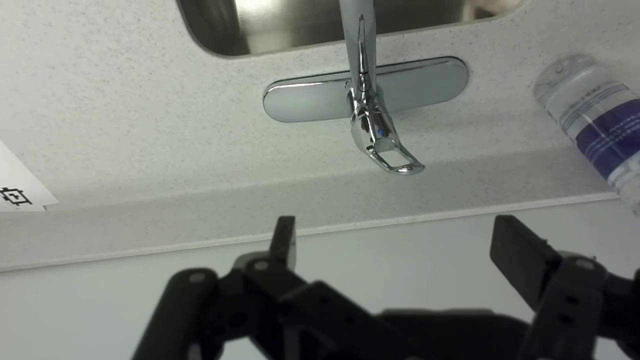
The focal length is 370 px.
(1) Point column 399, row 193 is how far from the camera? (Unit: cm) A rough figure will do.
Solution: 52 centimetres
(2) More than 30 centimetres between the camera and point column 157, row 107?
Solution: yes
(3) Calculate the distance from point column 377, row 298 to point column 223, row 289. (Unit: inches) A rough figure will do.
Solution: 14 inches
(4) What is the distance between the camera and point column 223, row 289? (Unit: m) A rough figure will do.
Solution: 0.11 metres
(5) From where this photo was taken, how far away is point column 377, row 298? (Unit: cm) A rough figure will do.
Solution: 43 centimetres
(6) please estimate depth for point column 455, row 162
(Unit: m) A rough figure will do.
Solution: 0.56 metres
